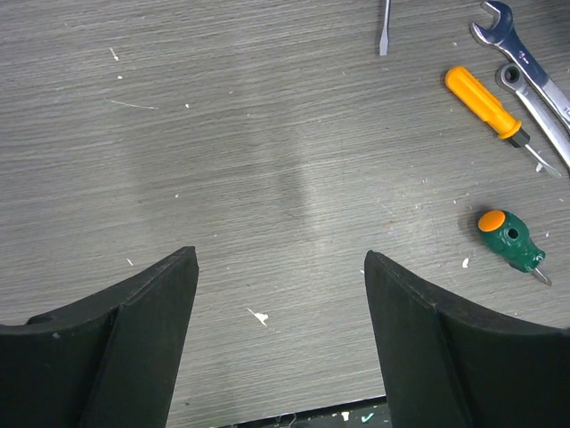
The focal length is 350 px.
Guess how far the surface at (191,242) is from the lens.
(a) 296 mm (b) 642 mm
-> a
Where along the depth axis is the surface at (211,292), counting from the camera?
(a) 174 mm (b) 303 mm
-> b
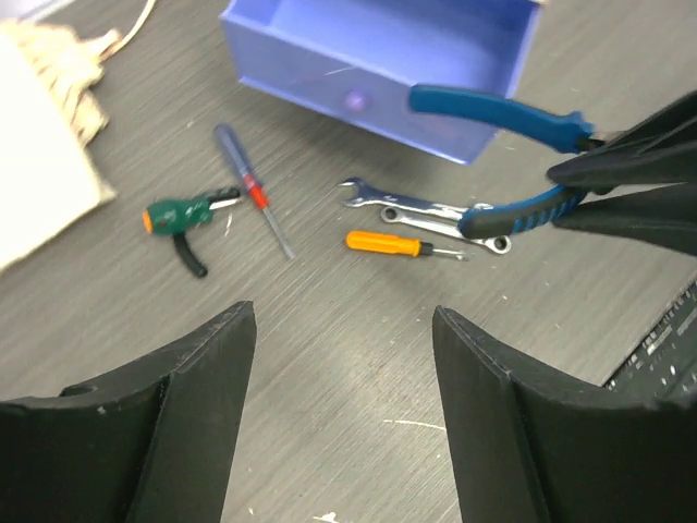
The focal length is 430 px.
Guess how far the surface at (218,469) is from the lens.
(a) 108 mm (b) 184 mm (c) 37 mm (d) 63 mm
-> a
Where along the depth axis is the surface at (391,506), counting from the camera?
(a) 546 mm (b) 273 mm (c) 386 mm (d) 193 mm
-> c
